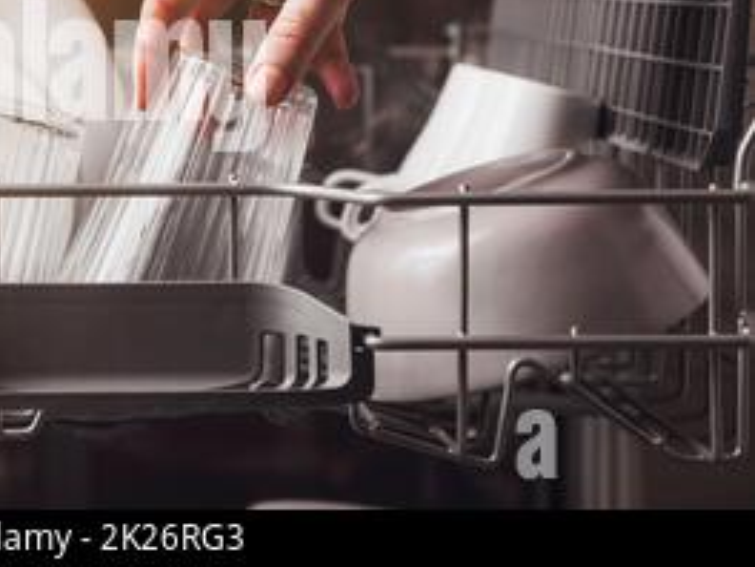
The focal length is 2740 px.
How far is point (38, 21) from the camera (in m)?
1.449
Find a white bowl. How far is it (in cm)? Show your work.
Location: (519, 270)
Opposite edges: (347, 307), (679, 236)
Size in the image = √((679 - 347)² + (307 - 236)²) = 340 px
Real size ≈ 16.6 cm
Distance = focal length · real size / size in the image = 2740 · 16.6 / 340 = 133.8 cm
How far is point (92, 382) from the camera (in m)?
1.200
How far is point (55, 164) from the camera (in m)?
1.332
